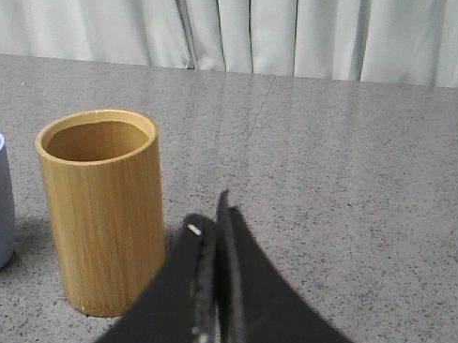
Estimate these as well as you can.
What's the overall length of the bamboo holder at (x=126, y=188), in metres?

0.150 metres

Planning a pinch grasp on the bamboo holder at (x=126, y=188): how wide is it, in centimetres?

7.7 centimetres

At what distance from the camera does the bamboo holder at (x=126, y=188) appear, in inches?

11.7 inches

